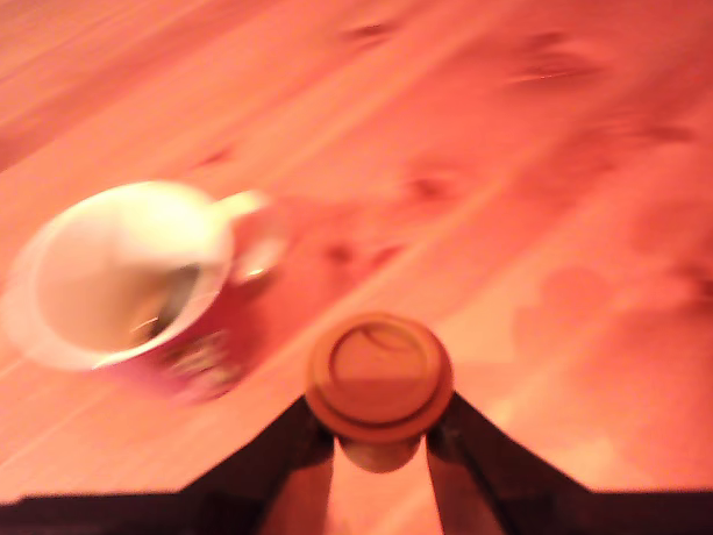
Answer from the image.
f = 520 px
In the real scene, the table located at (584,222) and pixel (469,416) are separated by 24 centimeters, point to point.
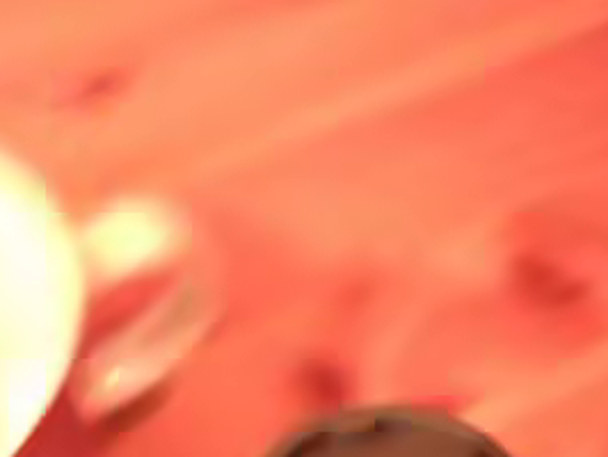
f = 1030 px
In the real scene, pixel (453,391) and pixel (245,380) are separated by 5 centimeters, point to point.
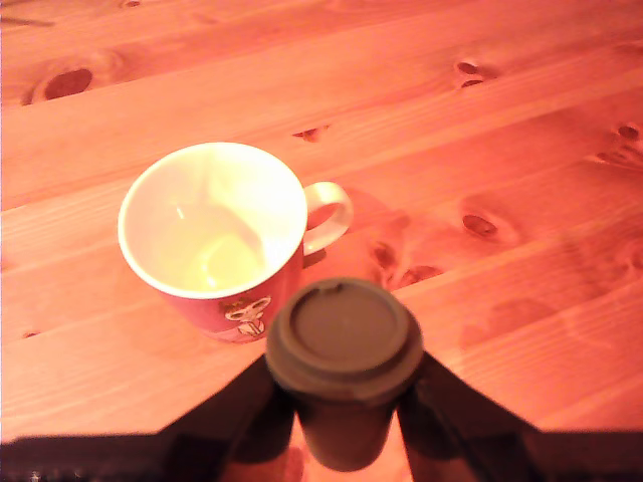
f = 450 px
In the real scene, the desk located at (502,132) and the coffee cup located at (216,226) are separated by 22 centimeters, point to point.
